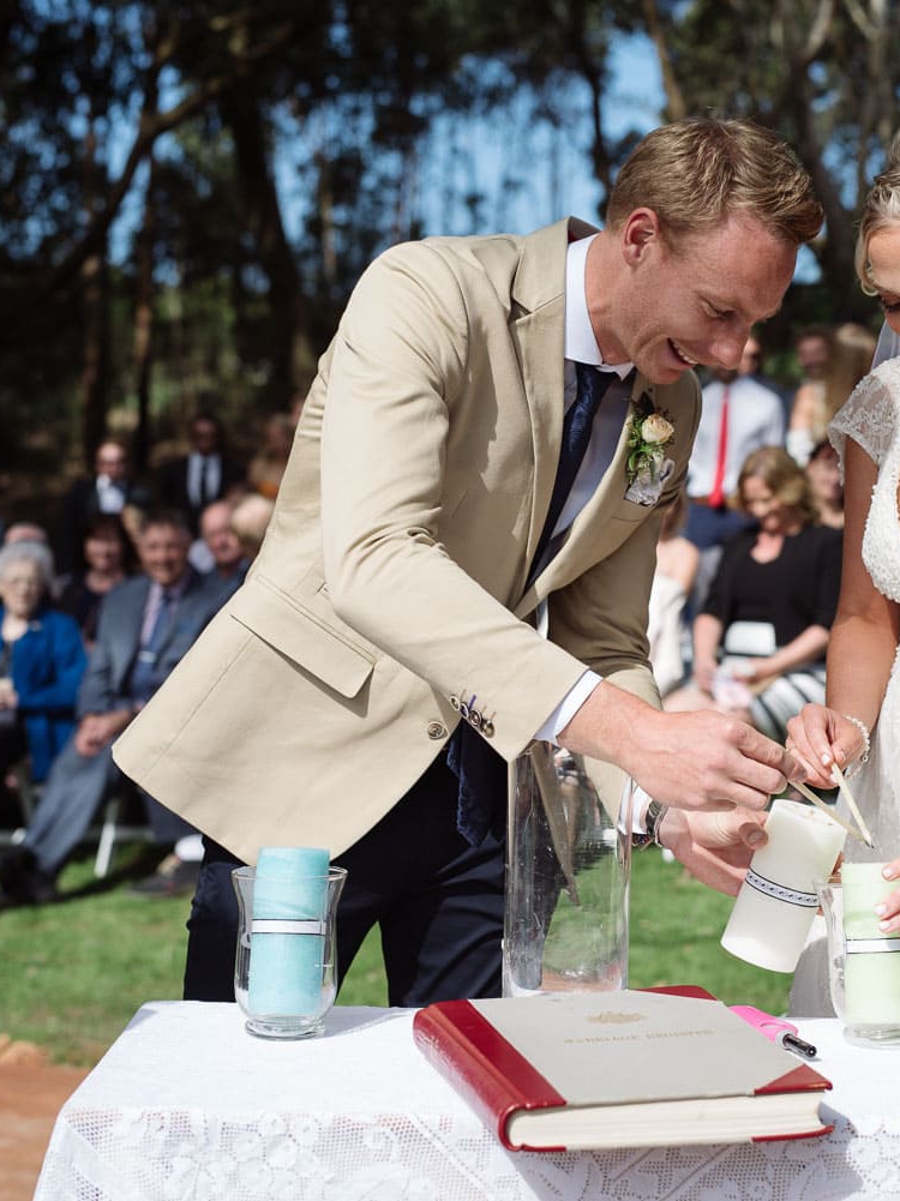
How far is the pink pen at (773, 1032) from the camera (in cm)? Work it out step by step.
Edge pixels: (733, 1005), (816, 1058)
Real size across the line of sight: about 12.0 cm
Size in the image = sqrt((816 - 733)^2 + (1058 - 1005)^2) = 98 px
Focal length: about 1700 px
Distance from the camera = focal length * real size / size in the image = 1700 * 12.0 / 98 = 208.2 cm
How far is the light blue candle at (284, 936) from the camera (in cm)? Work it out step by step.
Edge pixels: (292, 847), (286, 1021)
Real size across the line of sight: about 21.0 cm
Size in the image = sqrt((292 - 286)^2 + (1021 - 847)^2) = 174 px
Distance from the camera = focal length * real size / size in the image = 1700 * 21.0 / 174 = 205.2 cm
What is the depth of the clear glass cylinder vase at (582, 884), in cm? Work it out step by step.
Edge pixels: (546, 742), (540, 993)
Real size across the line of sight: about 33.9 cm
Size in the image = sqrt((546 - 540)^2 + (993 - 742)^2) = 251 px
Distance from the camera = focal length * real size / size in the image = 1700 * 33.9 / 251 = 229.6 cm
